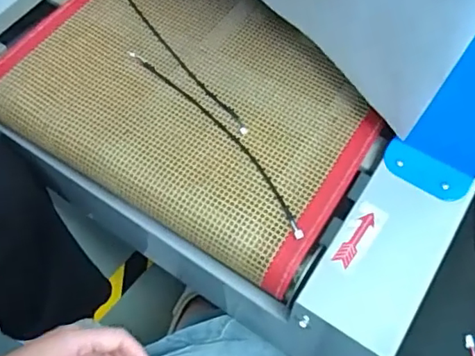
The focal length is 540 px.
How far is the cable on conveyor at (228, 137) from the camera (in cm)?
54.2
